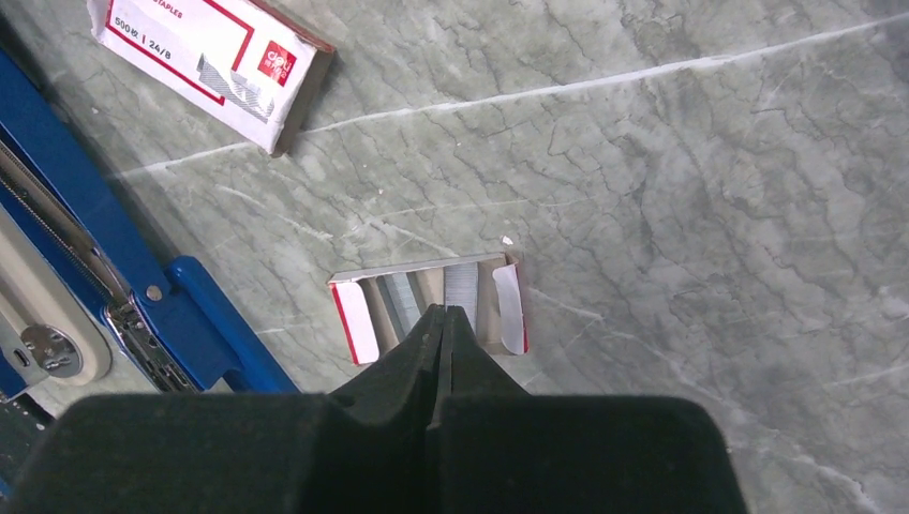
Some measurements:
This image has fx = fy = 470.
[request] How far off is the blue stapler from whoever took this picture?
[a] 8 centimetres
[b] 35 centimetres
[c] 17 centimetres
[d] 4 centimetres
[reply] c
[request] Which way is the blue stapler from the gripper, left or right?
[a] right
[b] left
[reply] b
